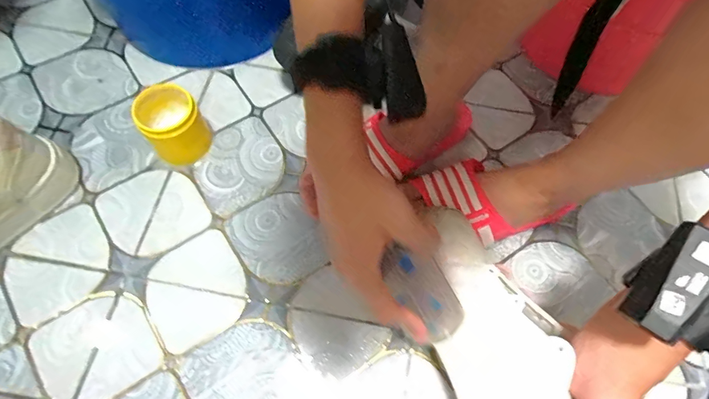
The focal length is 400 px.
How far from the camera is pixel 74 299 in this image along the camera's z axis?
409 mm

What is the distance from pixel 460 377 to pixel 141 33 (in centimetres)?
60.2

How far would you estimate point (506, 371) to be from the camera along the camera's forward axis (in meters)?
0.300

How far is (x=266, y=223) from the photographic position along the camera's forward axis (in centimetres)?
44.5

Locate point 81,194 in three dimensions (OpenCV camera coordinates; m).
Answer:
(-0.307, -0.005, 0.444)

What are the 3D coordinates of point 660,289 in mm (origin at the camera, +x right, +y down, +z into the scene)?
(174, 52, 226)

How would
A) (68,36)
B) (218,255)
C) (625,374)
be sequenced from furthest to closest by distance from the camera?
(68,36), (218,255), (625,374)

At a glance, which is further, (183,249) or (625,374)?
(183,249)

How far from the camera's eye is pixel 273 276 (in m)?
0.420

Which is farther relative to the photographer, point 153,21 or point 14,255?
point 153,21

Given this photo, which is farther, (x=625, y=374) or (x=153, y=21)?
(x=153, y=21)

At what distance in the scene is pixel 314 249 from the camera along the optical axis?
430mm

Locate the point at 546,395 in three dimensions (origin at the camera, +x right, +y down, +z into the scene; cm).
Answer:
(13.7, 14.0, 28.4)

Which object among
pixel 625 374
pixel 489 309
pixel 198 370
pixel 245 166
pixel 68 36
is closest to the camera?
pixel 625 374

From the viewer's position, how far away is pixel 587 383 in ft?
0.907

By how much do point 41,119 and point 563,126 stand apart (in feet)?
2.168

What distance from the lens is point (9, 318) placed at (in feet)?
1.287

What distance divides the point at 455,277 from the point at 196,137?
13.63 inches

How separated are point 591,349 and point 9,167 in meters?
0.517

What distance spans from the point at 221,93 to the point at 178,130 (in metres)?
0.119

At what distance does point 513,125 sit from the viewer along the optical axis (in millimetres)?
524

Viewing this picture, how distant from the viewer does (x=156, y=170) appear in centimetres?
46.3

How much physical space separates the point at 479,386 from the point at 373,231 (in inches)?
6.03
